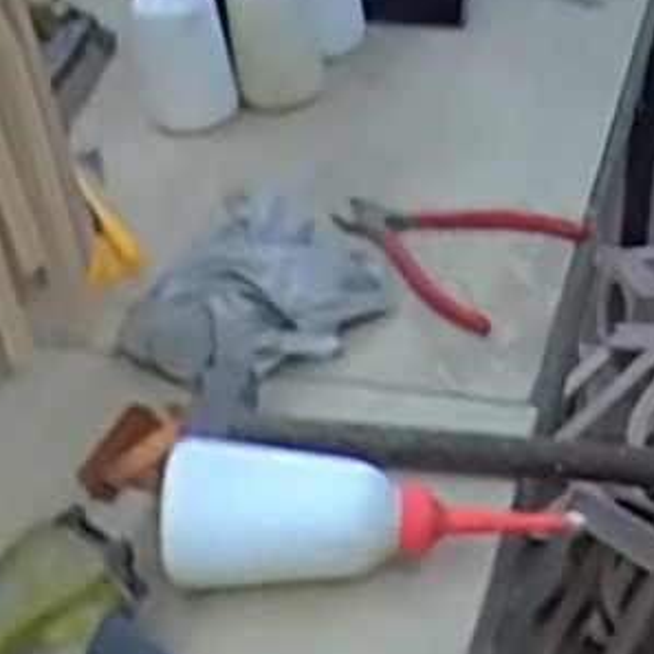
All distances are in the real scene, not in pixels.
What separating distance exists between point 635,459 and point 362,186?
47.0cm

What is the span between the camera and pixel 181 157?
95.0 centimetres

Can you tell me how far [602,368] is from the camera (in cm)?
141.6

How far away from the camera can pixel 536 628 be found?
1447 millimetres

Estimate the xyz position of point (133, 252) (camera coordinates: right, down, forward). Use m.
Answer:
(-0.116, -0.045, 0.809)

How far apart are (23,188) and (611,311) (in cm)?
105.4

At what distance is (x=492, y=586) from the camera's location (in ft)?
1.959

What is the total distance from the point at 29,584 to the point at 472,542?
193 mm

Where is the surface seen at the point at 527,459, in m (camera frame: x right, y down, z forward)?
(0.096, 0.063, 0.631)

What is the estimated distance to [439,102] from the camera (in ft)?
3.553

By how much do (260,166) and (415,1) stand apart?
0.175 meters

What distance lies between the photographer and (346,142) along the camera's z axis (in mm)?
1013

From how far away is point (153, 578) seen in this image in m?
0.594

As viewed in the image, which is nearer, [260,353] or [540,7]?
[260,353]

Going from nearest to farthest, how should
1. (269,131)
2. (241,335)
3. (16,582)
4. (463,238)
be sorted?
(16,582) < (241,335) < (463,238) < (269,131)

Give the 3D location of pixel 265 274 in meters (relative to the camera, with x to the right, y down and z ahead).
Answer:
(-0.033, -0.028, 0.718)

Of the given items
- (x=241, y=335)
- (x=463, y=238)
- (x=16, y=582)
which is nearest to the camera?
(x=16, y=582)

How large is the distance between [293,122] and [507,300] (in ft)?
0.985

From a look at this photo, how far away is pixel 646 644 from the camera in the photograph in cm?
132.0

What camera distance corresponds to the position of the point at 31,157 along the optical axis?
0.700 meters

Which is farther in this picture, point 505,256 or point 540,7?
point 540,7

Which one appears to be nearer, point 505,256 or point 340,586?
point 340,586

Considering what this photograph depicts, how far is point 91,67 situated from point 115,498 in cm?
51.6
